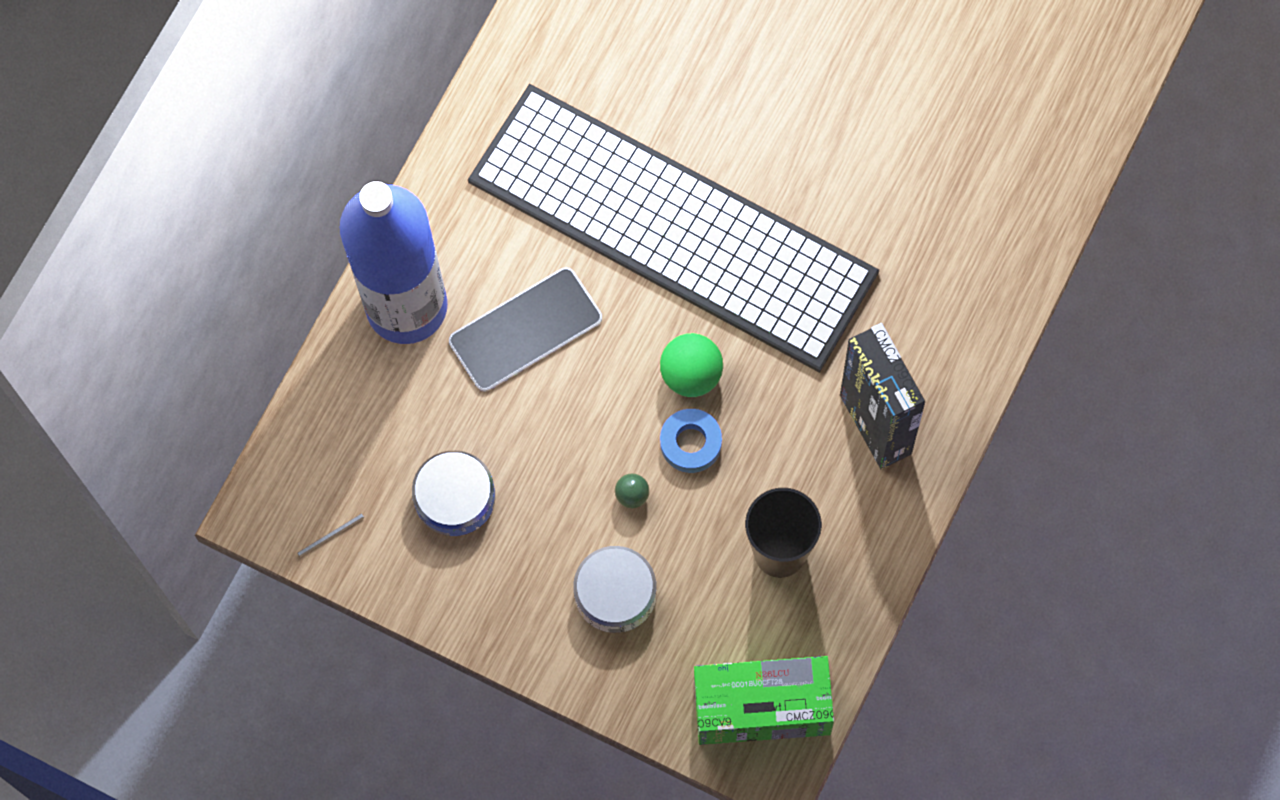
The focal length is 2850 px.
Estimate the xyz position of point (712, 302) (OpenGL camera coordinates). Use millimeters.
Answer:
(77, 103, -3021)

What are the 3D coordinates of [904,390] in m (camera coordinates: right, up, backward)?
(0.260, 0.009, -2.809)

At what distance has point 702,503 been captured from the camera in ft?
9.741

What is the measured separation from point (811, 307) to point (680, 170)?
0.688 feet

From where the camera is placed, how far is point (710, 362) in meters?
2.953

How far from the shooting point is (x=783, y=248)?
9.958ft

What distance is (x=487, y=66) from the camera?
3.124 metres

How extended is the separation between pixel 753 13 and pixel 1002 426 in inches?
31.54

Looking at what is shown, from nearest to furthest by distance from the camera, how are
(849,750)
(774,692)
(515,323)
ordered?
(774,692), (515,323), (849,750)

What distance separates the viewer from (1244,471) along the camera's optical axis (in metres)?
3.673

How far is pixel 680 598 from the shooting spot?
2938mm

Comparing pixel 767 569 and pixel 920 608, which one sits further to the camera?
pixel 920 608

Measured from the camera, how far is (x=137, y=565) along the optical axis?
3.288m

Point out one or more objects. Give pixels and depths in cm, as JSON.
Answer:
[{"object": "phone", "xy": [525, 329], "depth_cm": 302.2}]

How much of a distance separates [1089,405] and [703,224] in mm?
858

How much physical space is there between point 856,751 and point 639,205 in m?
0.871

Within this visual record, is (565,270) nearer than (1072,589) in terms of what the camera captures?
Yes

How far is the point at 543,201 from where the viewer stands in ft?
10.038
